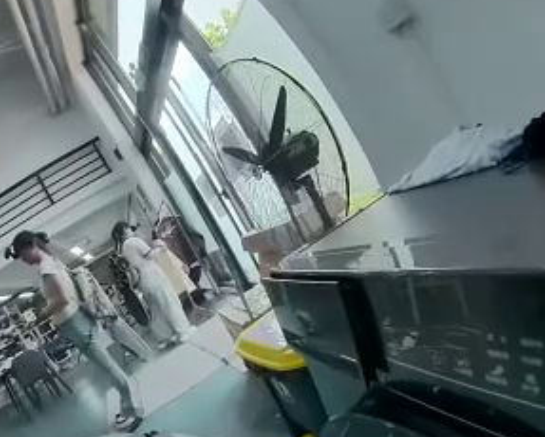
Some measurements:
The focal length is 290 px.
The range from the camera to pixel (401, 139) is 105 cm.
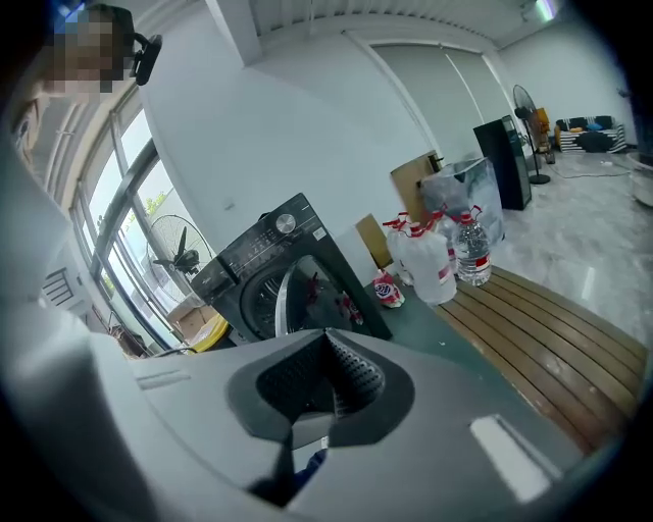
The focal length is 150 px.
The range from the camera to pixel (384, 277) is 90 cm.
